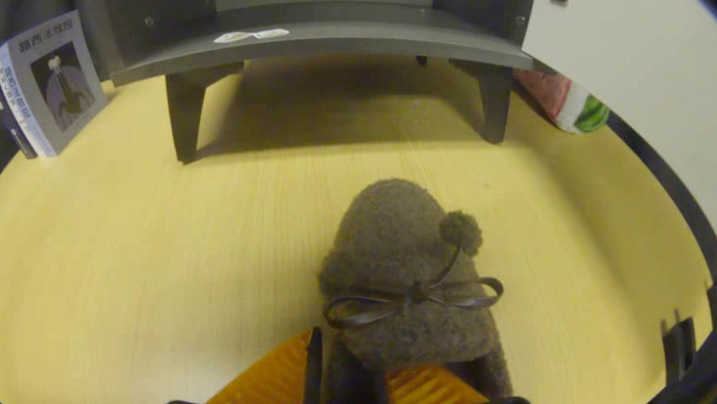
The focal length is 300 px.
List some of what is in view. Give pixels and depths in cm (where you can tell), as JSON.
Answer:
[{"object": "book", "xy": [47, 85]}, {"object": "yellow wooden floor", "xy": [117, 244], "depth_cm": 19.5}, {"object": "fuzzy brown shoe", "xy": [402, 262], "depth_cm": 13.8}]

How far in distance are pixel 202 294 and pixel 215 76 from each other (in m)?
0.20

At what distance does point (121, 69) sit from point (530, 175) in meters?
0.39

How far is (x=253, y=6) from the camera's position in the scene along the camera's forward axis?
35.7 centimetres

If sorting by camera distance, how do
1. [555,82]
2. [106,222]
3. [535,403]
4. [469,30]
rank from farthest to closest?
[555,82] → [469,30] → [106,222] → [535,403]

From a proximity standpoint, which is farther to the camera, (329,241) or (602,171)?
(602,171)

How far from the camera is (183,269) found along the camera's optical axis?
0.617 feet

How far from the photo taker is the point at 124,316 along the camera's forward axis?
155 millimetres

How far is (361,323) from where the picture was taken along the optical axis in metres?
0.12

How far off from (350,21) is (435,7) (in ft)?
0.89

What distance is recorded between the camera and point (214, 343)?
15.5 cm

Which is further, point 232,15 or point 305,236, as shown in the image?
point 232,15

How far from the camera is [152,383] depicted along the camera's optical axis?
127 mm

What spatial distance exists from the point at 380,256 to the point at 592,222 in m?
0.26

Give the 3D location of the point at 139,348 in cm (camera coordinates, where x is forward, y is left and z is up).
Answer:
(14.2, 14.7, -11.0)

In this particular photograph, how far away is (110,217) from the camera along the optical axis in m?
0.21

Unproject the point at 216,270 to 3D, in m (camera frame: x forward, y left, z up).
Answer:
(0.191, 0.099, -0.054)

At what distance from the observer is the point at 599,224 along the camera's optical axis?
249 millimetres
